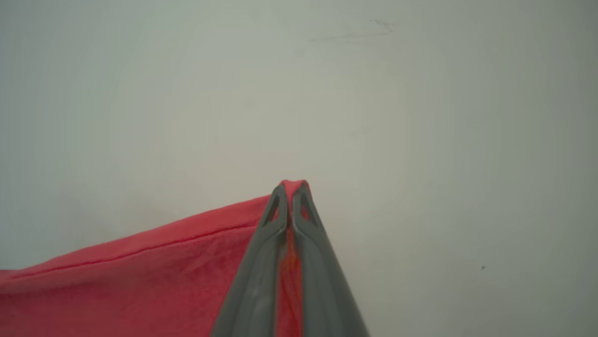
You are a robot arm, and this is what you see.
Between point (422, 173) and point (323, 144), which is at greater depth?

point (323, 144)

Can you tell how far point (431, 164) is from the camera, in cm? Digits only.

28.9

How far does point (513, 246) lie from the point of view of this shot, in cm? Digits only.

27.1

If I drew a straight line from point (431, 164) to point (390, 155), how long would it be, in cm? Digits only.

5.1

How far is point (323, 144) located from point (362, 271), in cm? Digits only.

18.7

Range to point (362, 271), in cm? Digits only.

31.1

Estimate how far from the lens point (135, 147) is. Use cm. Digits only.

34.3

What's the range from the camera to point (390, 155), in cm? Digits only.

30.6

